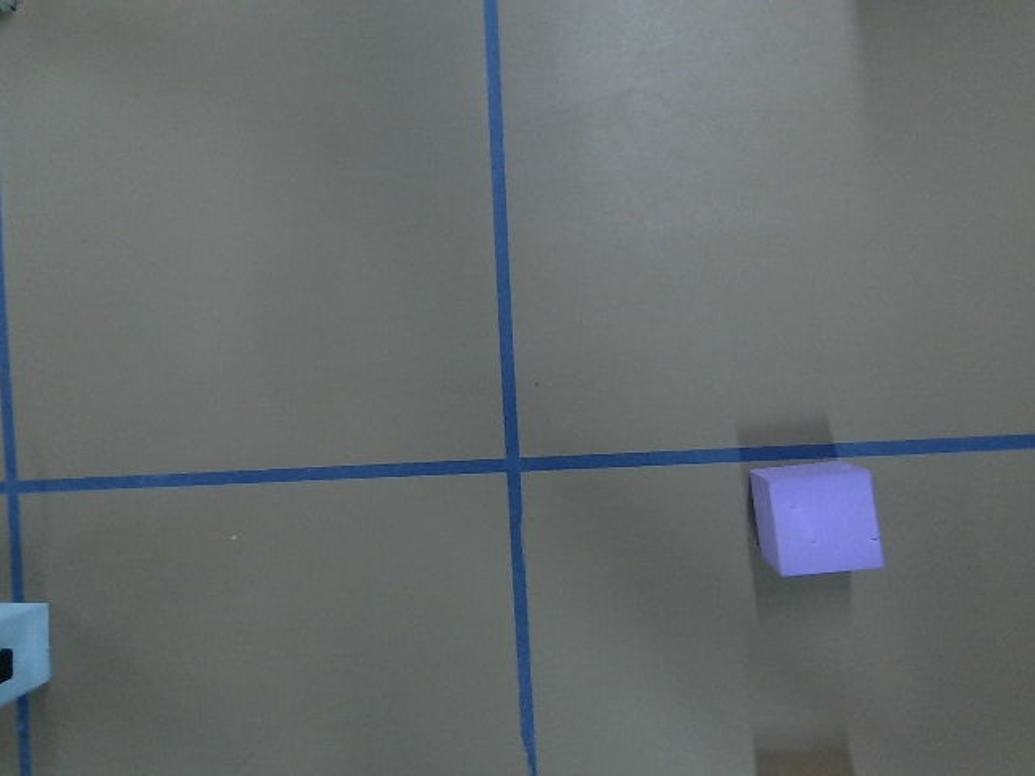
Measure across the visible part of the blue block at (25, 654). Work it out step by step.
Physical size: about 6.5 cm
Endpoints: (25, 603), (25, 692)
Size in the image = 692 - 603 = 89 px
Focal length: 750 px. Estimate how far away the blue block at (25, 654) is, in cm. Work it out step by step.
Depth = focal length * physical size / size in the image = 750 * 6.5 / 89 = 54.8 cm
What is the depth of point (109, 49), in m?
0.577
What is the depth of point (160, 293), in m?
0.569
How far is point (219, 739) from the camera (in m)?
0.559
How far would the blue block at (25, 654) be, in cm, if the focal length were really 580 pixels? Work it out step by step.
Depth = focal length * physical size / size in the image = 580 * 6.5 / 89 = 42.4 cm
